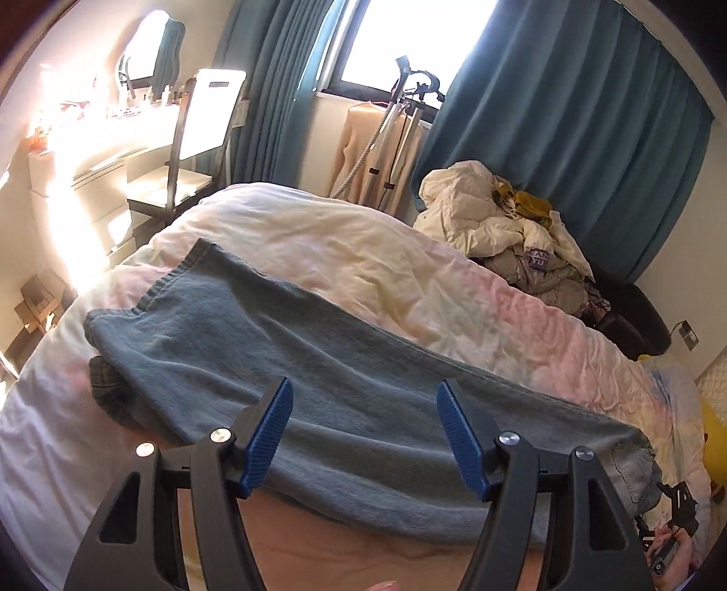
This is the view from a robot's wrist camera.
> What is the true 3D distance from the faded blue denim trousers at (317, 363) to the pale rumpled duvet at (363, 254), in centimetres? Tell me briefly.
About 21.9cm apart.
> The pale rumpled duvet at (363, 254) — depth, in centimetres? Tell me briefly.
About 42.9cm from the camera.
> What's the spatial distance between the spot at pixel (251, 369) and the spot at pixel (267, 223), in centimetres? Tell me briefly.
Approximately 26.2cm.
> Along the viewing direction, how far away is the spot at pixel (271, 103), in centimetres? Answer in a sentence.
It's 113.2cm away.
> Could you figure out which of the spot at pixel (267, 223) and the spot at pixel (251, 369) is farther away? Answer in a sentence.
It's the spot at pixel (267, 223).
> Estimate how far the spot at pixel (415, 76) lies from the spot at pixel (341, 152) in the physical scene. [centimetres] Answer in a sentence.
The distance is about 57.2cm.
> how much further back is the spot at pixel (341, 152) compared to the faded blue denim trousers at (317, 363)
[centimetres] Tell me briefly.
Looks like 100.3cm.
